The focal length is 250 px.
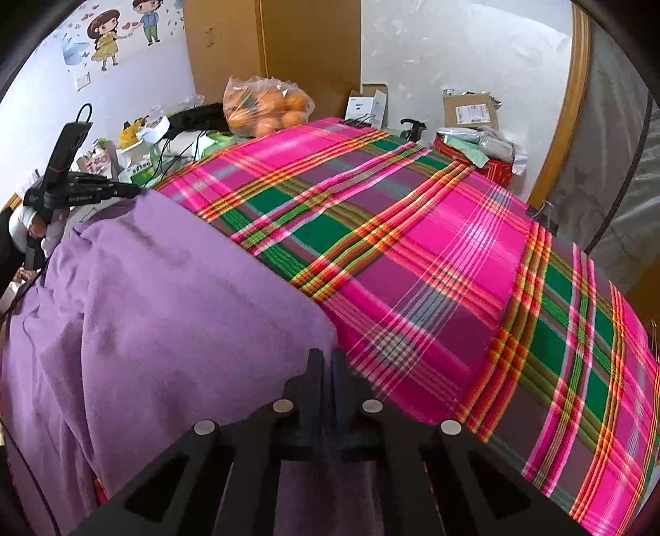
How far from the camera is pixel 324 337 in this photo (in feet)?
0.453

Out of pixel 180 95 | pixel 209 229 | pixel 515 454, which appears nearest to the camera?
pixel 515 454

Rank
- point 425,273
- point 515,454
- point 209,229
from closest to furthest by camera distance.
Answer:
1. point 515,454
2. point 425,273
3. point 209,229

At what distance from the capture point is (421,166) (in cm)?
27.1

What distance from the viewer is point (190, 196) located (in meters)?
0.249

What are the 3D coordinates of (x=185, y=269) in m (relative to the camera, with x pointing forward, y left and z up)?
(0.174, 0.109, 0.015)

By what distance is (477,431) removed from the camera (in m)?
0.105

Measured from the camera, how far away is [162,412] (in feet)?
0.361

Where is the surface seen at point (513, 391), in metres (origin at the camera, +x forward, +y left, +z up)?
(0.116, -0.116, -0.063)

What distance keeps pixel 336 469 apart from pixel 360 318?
87 mm

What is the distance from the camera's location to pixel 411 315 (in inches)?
5.94

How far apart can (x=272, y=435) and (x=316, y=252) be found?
13.8cm

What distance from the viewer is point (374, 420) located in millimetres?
72

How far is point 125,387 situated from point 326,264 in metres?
0.164

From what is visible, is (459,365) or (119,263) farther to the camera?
(119,263)

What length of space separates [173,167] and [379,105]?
93.0cm

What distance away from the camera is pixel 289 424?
0.075 meters

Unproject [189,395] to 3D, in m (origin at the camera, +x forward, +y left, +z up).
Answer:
(0.118, 0.077, -0.060)

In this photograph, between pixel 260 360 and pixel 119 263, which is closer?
pixel 260 360

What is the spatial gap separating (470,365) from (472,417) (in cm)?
3.2

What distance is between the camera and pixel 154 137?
593mm

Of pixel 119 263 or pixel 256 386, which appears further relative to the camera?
pixel 119 263

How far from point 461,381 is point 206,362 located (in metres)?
0.148
